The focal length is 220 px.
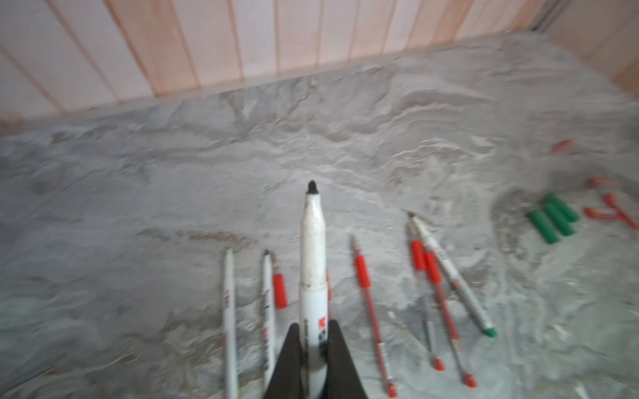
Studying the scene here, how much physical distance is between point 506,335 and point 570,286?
0.357 feet

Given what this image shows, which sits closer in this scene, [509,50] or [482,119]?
[482,119]

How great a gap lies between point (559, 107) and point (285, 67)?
1.636 feet

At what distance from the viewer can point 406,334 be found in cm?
21.3

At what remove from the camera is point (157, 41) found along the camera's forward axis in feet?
0.979

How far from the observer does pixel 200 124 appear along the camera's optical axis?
307 mm

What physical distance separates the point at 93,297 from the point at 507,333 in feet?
1.296

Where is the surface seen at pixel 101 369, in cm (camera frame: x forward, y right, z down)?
(18.0, -17.2, 12.6)

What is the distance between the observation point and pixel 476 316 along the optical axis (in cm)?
22.3

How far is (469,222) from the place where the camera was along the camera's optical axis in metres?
0.277

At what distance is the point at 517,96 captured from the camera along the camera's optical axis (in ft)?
1.329

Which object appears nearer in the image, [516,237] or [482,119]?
[516,237]

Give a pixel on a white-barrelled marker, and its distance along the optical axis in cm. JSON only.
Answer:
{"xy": [313, 248], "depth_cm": 8.0}

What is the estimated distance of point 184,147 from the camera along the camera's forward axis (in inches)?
11.28

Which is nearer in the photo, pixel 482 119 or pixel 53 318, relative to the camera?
pixel 53 318

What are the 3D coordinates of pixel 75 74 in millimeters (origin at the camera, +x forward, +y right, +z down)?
(290, -308, -157)

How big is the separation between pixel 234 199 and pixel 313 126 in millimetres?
149

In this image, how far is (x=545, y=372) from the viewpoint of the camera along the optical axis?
0.689ft
